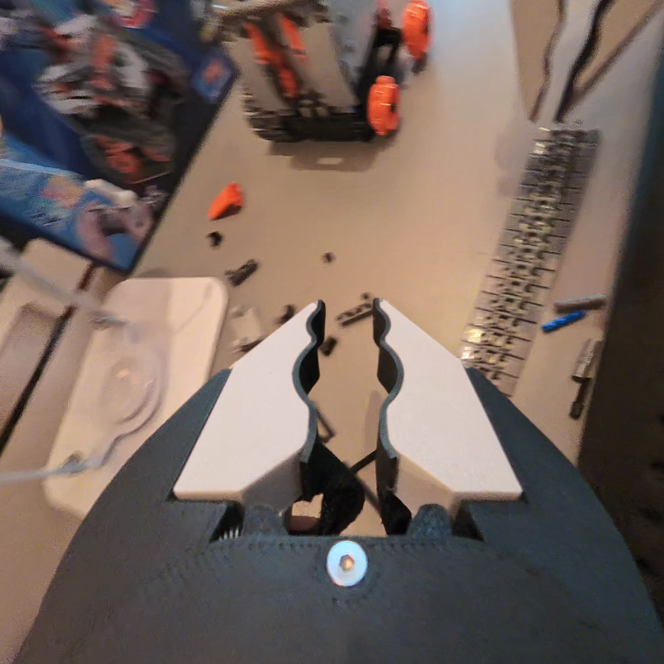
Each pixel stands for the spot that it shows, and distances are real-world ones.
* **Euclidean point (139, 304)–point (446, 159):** 324mm
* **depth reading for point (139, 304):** 350mm
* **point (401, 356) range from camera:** 98mm
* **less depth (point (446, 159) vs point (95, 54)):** point (446, 159)
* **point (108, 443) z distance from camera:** 303mm
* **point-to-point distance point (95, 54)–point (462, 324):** 388mm
